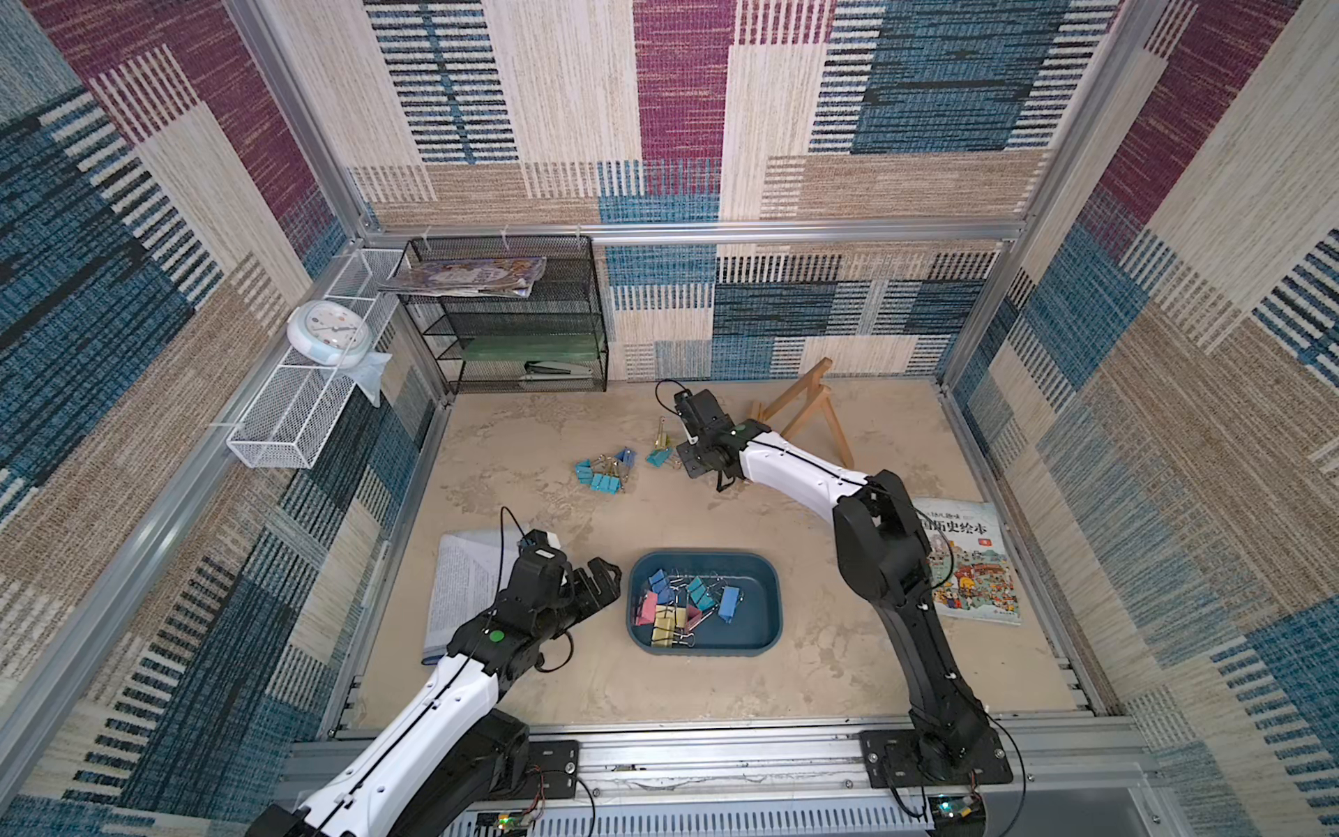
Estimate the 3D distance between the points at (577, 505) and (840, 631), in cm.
52.2
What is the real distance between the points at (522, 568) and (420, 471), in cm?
64.0
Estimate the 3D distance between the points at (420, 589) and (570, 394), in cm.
50.9
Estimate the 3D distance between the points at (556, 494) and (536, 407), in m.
0.24
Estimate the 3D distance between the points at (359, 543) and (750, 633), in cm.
70.0
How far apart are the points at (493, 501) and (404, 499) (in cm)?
21.1
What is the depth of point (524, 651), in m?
0.59
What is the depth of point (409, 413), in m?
1.13
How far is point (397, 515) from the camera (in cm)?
107.3
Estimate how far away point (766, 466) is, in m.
0.69
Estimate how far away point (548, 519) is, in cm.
100.8
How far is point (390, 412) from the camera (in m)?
1.06
